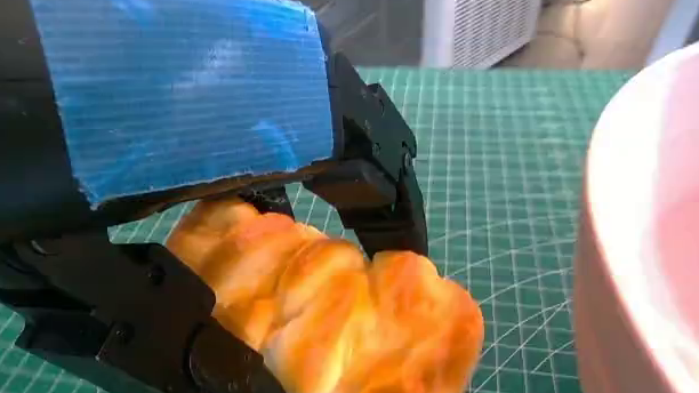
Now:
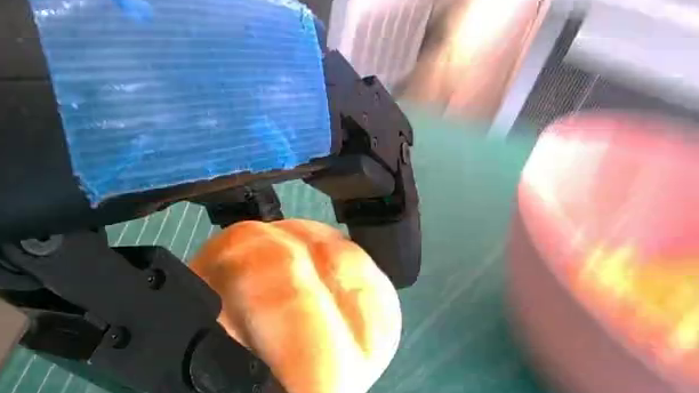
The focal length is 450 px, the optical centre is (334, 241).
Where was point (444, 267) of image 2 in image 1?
[487, 321]
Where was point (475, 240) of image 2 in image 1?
[551, 268]
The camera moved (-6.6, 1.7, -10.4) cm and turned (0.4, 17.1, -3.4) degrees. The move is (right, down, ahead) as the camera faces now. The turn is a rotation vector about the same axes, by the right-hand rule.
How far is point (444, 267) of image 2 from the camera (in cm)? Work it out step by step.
In image 1: (487, 321)
Lens distortion: small
With the camera's turn undone = (487, 321) rotated by (-0.4, -17.1, 3.4) degrees = (343, 325)
Parallax in x = 343 - 444 = -101 px
Pixels from centre = 343 - 334 = 9 px
Depth = (focal length * move right - pixels from centre * move ahead) / parallax = (450 * (-6.6) - 9 * (-10.4)) / (-101) = (-2970 - (-93.6)) / (-101) = -2876.4 / (-101) = 28.5 cm
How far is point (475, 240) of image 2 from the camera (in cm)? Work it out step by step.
In image 1: (551, 268)
Lens distortion: small
With the camera's turn undone = (551, 268) rotated by (-0.4, -17.1, 3.4) degrees = (401, 277)
Parallax in x = 401 - 475 = -74 px
Pixels from centre = 401 - 334 = 67 px
Depth = (focal length * move right - pixels from centre * move ahead) / parallax = (450 * (-6.6) - 67 * (-10.4)) / (-74) = (-2970 - (-696.8)) / (-74) = -2273.2 / (-74) = 30.7 cm
